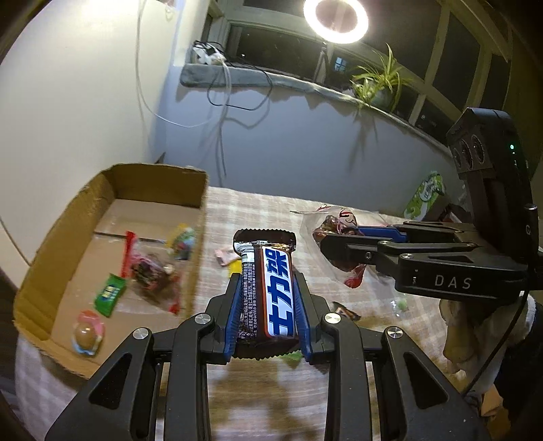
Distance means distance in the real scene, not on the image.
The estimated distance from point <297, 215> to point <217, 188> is 14.1 centimetres.
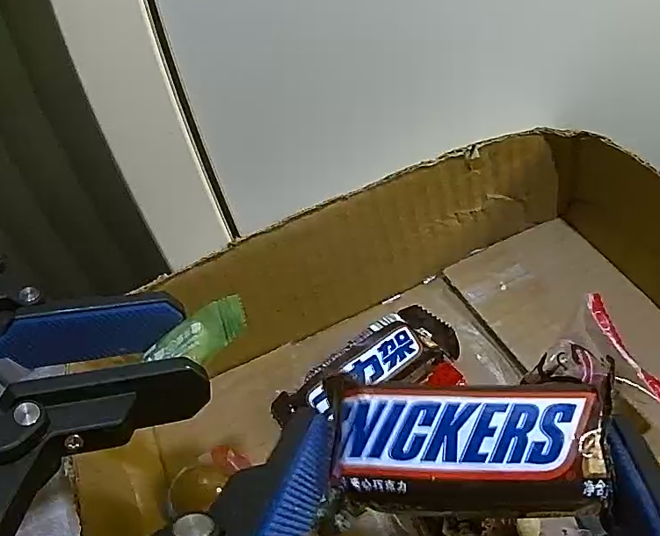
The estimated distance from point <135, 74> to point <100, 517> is 17.9 centimetres.
